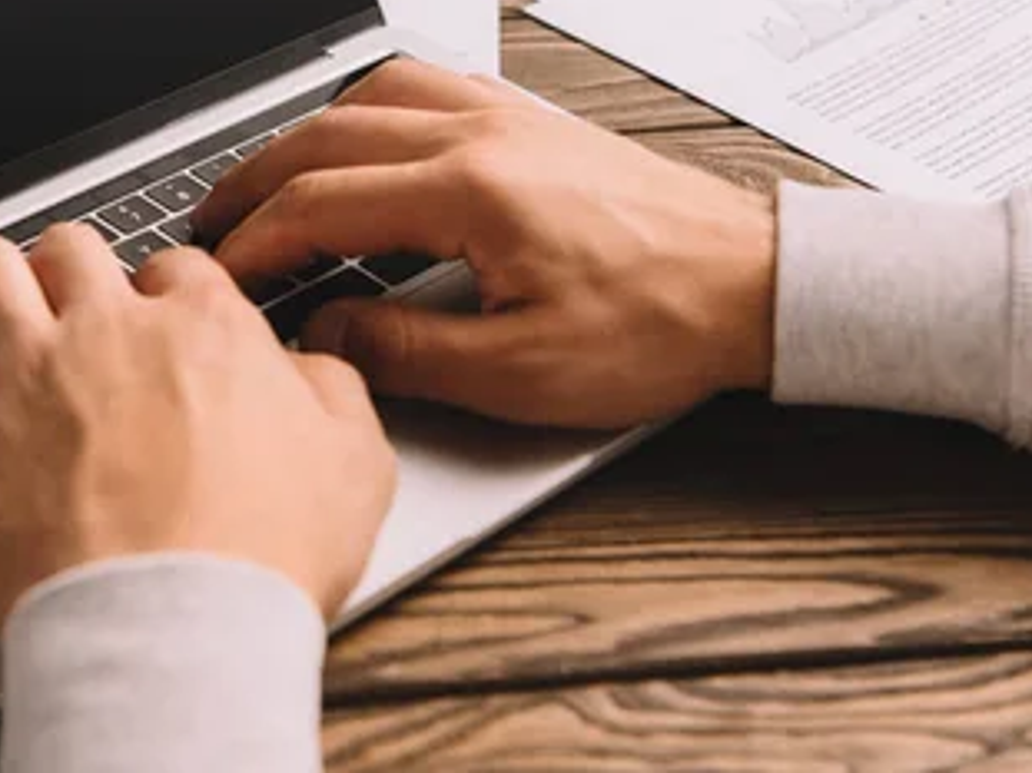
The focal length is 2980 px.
How far does the spot at <801, 572> lie from the point of view of this shot? (Unit: cm) -> Approx. 75.0 cm
how far is the spot at <187, 326> from the shirt cuff at pixel <894, 303> in real life
(Unit: cm) -> Approx. 18.5 cm
I need the actual distance from the spot at <887, 333> to the spot at <552, 542>, not the on-screen one. (Unit: cm) -> Approx. 10.4 cm
